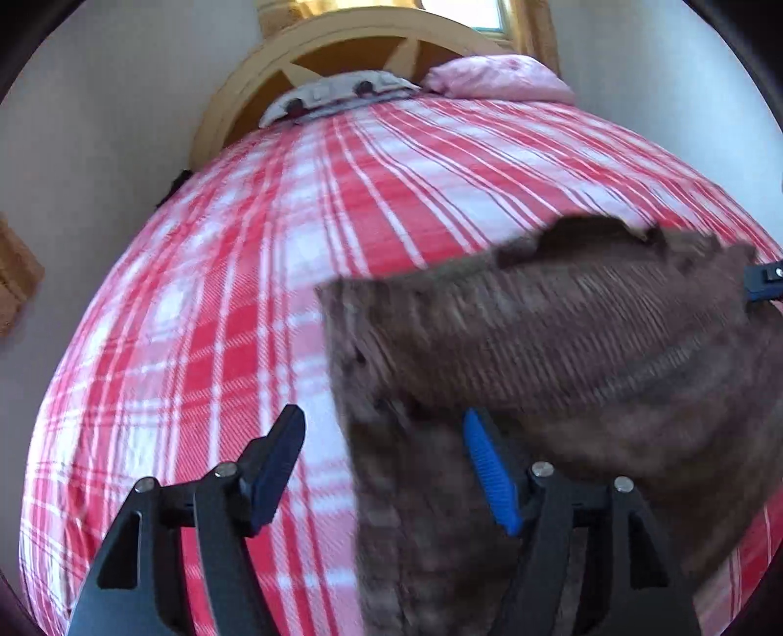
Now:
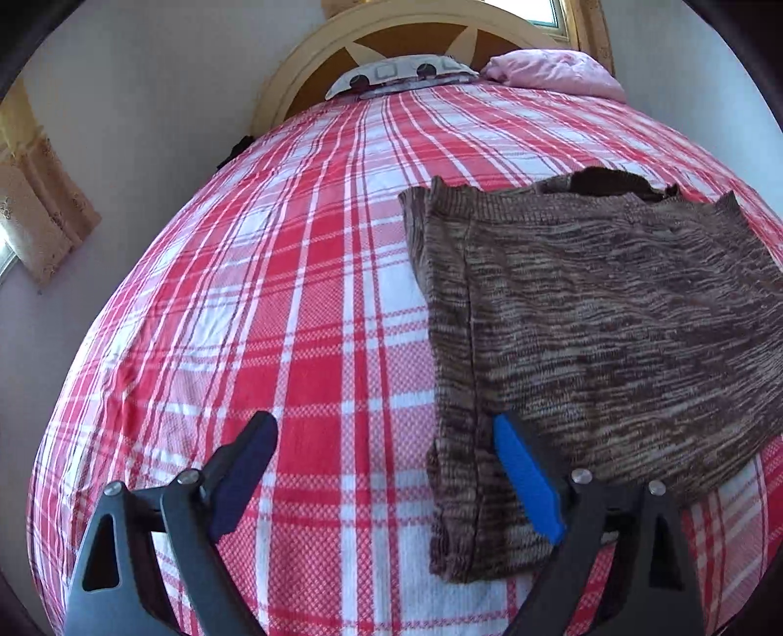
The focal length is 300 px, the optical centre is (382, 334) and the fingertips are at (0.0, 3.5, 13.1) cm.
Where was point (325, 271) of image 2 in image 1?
[240, 395]
